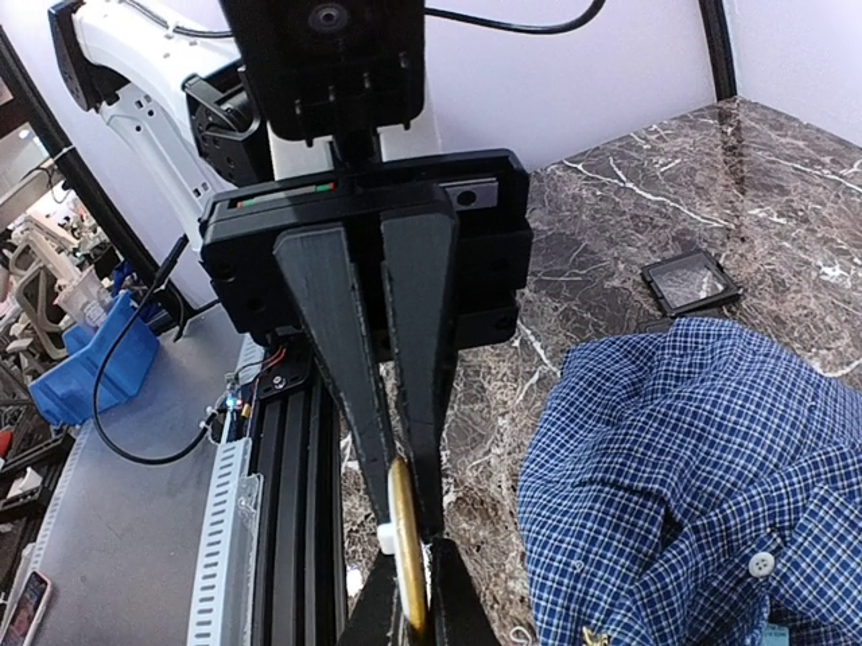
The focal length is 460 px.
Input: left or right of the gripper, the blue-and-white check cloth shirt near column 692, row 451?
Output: Right
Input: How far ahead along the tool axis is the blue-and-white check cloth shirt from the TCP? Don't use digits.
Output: Three inches
